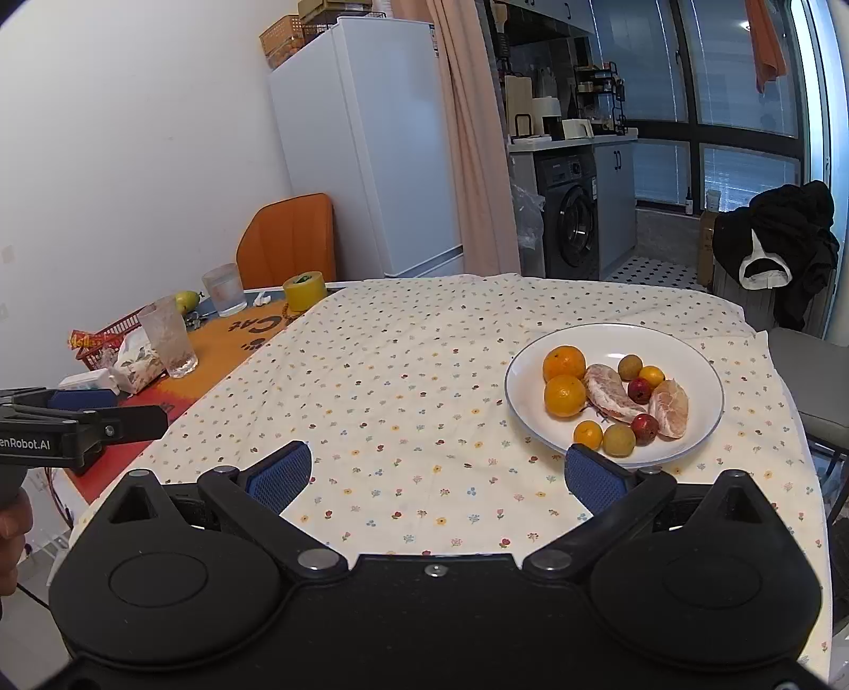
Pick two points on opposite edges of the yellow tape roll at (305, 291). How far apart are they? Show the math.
True span ~ 7.7 cm
Edges: (286, 298), (325, 285)
Span in the image = sqrt((325 - 286)**2 + (298 - 285)**2) = 41 px
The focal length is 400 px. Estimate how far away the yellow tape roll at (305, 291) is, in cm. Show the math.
Distance = focal length * true span / span in the image = 400 * 7.7 / 41 = 75.1 cm
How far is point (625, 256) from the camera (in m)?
2.47
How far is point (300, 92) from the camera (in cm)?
108.8
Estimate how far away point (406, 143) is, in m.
1.12
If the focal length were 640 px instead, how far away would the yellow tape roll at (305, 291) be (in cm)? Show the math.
Distance = focal length * true span / span in the image = 640 * 7.7 / 41 = 120.2 cm
